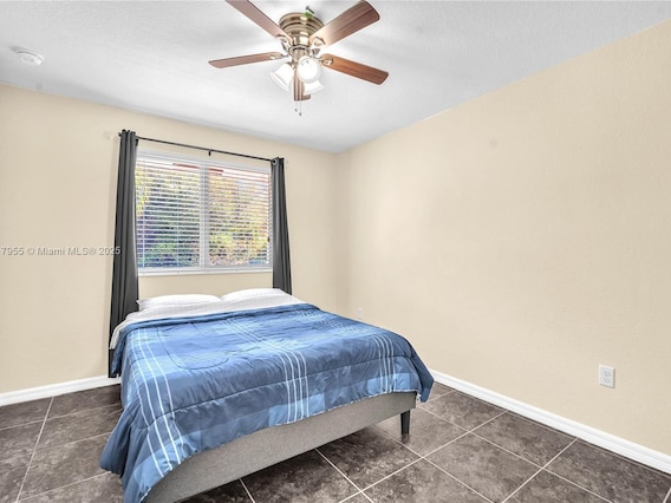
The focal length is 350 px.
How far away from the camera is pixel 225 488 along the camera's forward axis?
1815 millimetres

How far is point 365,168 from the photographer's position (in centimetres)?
421

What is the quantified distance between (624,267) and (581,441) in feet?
3.78

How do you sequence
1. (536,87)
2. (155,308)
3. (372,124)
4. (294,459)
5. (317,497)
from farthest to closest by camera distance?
(372,124) > (155,308) > (536,87) > (294,459) > (317,497)

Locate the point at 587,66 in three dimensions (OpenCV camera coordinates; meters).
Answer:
(1.66, -1.21, 2.22)

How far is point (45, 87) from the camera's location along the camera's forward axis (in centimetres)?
286

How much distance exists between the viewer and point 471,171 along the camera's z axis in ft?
9.73

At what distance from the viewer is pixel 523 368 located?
258cm

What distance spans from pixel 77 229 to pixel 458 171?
3.39 meters

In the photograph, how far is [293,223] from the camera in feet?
14.2

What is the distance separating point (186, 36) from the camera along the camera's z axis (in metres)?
2.14

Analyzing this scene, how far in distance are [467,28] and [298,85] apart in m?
1.09

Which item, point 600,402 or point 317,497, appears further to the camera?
point 600,402

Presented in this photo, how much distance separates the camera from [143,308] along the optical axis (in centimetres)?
311

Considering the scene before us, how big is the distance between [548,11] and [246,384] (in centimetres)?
252

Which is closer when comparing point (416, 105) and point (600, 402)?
point (600, 402)

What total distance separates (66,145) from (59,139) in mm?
62

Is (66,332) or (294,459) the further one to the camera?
(66,332)

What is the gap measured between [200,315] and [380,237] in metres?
2.09

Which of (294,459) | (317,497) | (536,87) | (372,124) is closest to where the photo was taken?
(317,497)

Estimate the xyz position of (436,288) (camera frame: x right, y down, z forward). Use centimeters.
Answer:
(98, 36, 331)

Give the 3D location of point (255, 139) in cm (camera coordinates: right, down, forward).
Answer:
(-91, -129, 402)

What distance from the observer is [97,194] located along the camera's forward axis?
316cm
